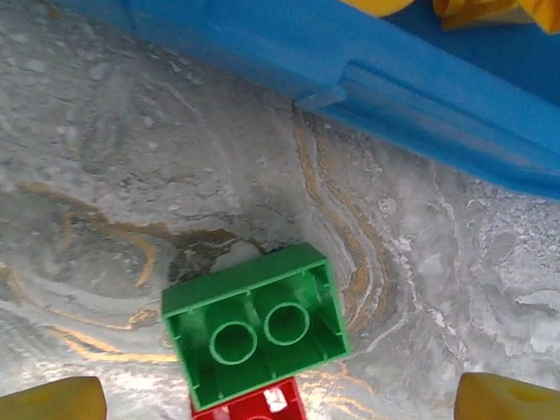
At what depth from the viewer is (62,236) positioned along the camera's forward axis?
0.129 m

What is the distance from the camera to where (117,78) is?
12.5 cm

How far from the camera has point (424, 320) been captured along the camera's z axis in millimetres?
165

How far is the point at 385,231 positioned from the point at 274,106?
0.184 ft

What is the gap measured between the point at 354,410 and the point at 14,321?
11.9 centimetres

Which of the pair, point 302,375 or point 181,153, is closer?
point 181,153

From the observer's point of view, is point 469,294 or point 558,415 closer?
point 558,415

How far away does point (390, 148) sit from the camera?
0.490 ft

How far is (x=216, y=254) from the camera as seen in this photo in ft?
0.463

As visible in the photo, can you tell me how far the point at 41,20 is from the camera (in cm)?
11.9

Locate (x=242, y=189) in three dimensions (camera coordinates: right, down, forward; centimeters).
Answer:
(-1.2, -0.6, 14.0)

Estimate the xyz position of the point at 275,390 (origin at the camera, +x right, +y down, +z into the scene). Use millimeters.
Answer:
(-1, 54, 133)

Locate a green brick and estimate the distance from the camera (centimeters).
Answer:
(255, 340), 12.5 centimeters

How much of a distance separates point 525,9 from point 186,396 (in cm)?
14.8

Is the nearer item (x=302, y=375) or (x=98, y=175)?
(x=98, y=175)

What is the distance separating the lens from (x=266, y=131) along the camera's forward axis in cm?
13.8

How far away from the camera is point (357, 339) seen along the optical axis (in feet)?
0.523
